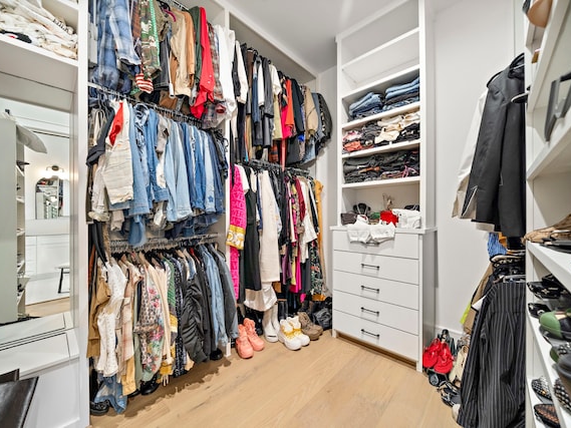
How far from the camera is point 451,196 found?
1.97m

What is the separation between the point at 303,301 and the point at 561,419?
2189mm

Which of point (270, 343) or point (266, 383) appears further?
point (270, 343)

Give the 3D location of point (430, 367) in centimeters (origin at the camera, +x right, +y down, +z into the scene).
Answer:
(93, 99, 170)

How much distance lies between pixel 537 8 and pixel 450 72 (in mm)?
1578

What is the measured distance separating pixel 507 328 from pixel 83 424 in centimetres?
191

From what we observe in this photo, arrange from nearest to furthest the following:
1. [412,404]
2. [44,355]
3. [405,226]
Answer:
[44,355] < [412,404] < [405,226]

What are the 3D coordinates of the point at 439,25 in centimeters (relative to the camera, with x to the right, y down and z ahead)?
(117, -144, 202)

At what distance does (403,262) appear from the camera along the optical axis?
177cm

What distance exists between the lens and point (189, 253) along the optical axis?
174 centimetres

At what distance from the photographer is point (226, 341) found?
1694 mm

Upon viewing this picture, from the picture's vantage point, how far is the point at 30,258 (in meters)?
1.37

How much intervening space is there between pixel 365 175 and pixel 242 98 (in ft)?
3.76

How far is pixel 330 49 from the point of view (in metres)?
2.40

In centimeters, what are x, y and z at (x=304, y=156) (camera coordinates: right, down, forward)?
(18, -56, 254)

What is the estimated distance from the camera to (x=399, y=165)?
202cm

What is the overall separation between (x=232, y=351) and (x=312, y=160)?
1.94 meters

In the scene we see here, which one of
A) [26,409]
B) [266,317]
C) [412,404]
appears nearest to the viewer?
[26,409]

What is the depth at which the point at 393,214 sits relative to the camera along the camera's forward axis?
78.2 inches

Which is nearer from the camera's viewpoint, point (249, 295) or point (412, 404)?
point (412, 404)

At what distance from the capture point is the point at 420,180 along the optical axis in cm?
183

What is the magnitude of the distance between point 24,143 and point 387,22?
8.46ft

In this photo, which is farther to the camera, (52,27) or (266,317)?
(266,317)
